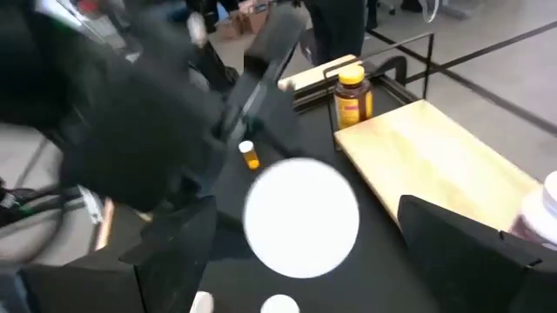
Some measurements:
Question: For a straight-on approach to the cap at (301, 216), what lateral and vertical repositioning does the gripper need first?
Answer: left: 0.2 cm; down: 0.7 cm

